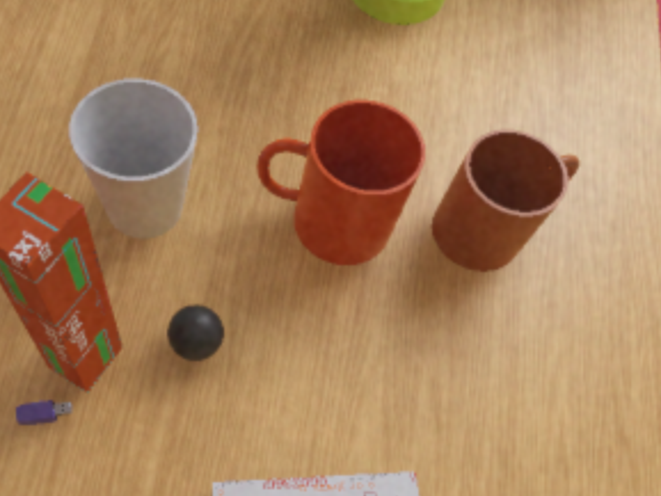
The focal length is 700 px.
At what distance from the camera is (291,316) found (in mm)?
560

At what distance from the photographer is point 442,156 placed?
0.667 m

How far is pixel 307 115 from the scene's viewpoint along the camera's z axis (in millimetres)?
667

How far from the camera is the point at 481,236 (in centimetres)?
57.0

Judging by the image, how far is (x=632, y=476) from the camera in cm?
53.9

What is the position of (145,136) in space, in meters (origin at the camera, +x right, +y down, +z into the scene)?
(-0.149, -0.089, 0.568)

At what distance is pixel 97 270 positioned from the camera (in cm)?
41.2

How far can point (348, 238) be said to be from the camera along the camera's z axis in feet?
1.826

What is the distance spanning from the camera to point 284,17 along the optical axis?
72.4 centimetres

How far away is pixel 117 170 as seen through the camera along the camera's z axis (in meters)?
0.581
